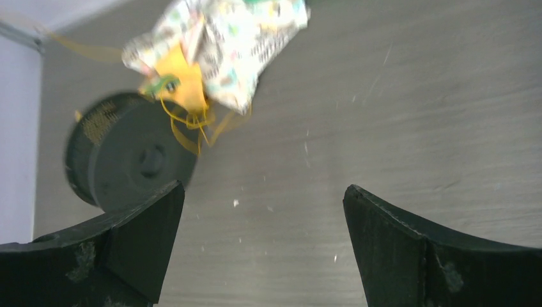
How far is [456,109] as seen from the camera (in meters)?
0.370

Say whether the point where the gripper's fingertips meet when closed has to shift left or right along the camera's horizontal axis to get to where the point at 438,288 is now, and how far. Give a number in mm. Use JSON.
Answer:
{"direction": "right", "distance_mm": 46}

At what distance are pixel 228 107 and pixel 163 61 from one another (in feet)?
0.536

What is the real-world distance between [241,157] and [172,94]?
190 mm

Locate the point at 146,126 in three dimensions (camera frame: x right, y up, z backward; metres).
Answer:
(-0.175, 0.043, -0.396)

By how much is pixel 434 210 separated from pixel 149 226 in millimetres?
375

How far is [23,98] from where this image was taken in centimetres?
78.5

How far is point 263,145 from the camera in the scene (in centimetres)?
47.4

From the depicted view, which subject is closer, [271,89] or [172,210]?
[172,210]

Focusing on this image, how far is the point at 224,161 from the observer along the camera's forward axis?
19.68 inches

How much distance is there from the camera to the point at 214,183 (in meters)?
0.502

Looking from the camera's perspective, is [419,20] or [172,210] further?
[419,20]

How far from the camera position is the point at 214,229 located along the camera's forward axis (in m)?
0.491

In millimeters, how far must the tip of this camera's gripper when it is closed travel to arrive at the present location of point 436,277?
93

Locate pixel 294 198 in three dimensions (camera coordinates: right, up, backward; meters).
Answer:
(0.044, -0.066, -0.441)

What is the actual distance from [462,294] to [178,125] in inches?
17.34

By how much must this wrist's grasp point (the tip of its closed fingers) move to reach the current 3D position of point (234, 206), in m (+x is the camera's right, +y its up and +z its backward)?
(-0.054, -0.068, -0.332)

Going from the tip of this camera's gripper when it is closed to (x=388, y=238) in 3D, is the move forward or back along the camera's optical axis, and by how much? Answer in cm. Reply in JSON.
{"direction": "back", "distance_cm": 5.4}

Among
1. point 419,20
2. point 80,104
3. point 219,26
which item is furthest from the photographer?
point 80,104

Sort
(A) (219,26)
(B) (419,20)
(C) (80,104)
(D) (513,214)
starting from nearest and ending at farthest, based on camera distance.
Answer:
(D) (513,214) < (B) (419,20) < (A) (219,26) < (C) (80,104)

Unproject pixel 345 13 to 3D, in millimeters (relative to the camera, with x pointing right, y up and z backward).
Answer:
(126, 233, -444)

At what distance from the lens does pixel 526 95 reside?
34.3 centimetres

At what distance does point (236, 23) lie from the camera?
0.503 metres

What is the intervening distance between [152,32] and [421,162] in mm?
587

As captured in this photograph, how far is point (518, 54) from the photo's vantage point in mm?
351

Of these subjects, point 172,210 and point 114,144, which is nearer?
point 172,210

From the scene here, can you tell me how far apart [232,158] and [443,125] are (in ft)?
1.076
